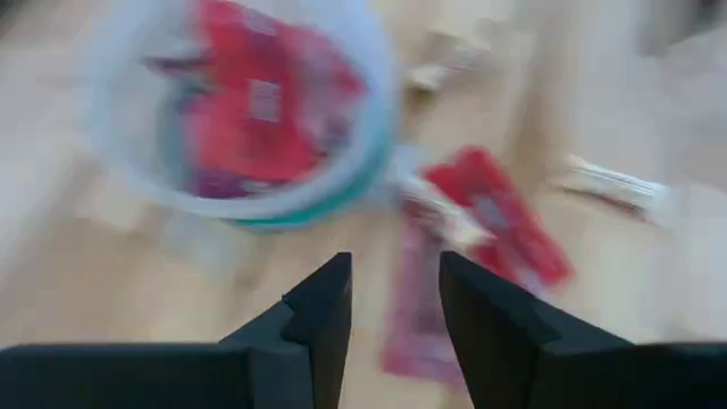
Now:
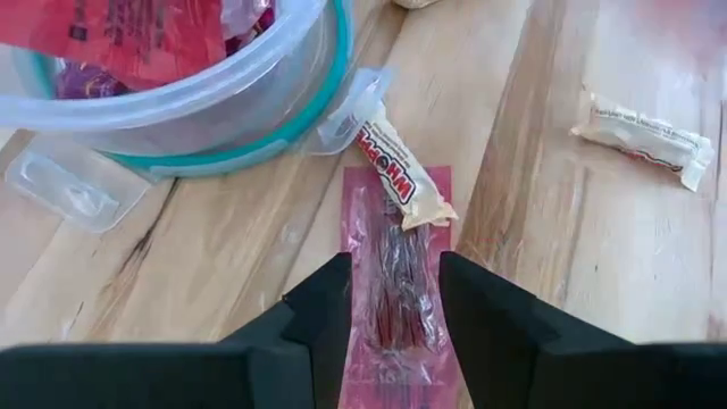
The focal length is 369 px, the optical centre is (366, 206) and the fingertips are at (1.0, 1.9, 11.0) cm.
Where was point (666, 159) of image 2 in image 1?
[633, 203]
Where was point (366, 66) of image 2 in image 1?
[403, 143]
